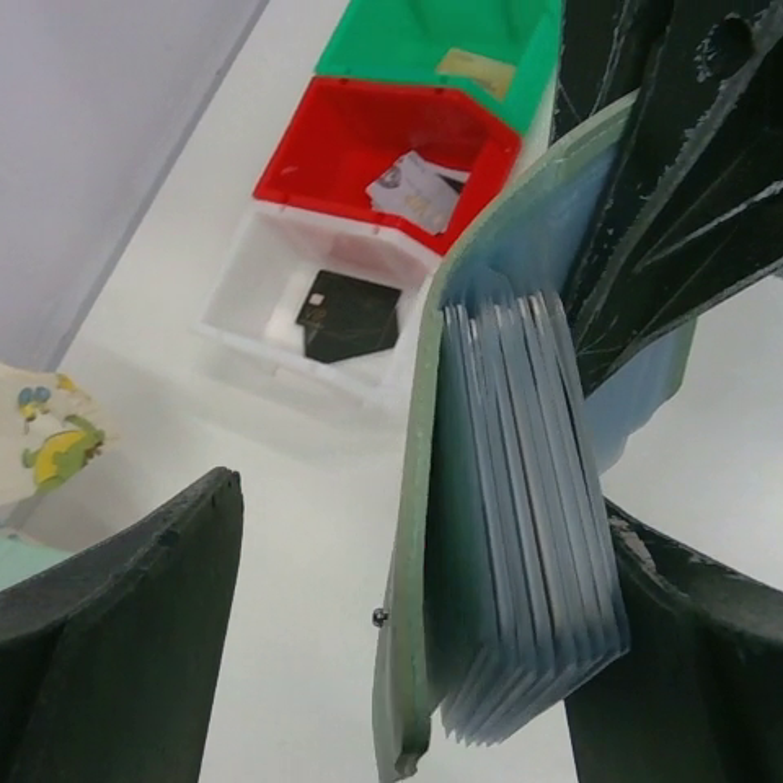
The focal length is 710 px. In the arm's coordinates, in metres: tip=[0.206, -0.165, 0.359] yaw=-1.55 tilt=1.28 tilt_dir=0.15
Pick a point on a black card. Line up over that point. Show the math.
Black card: at (348, 318)
Going straight down, the gripper lands at: (604, 602)
Error right in the picture: about -0.179 m
Error up in the picture: about 0.234 m
Picture right, in the arm's axes = (cos(yaw), sin(yaw)) = (cos(-1.55), sin(-1.55)) = (0.021, -1.000)
Picture up, in the arm's axes = (-sin(yaw), cos(yaw)) = (1.000, 0.021)
Move = error right * picture right + error up * picture up = -0.179 * (0.021, -1.000) + 0.234 * (1.000, 0.021) = (0.230, 0.184) m
Goal = tip + move = (0.206, -0.165) + (0.230, 0.184) = (0.436, 0.019) m
Length of the move = sqrt(0.230^2 + 0.184^2) = 0.295 m
Already lined up (within 0.02 m)? 0.295 >= 0.02, so no
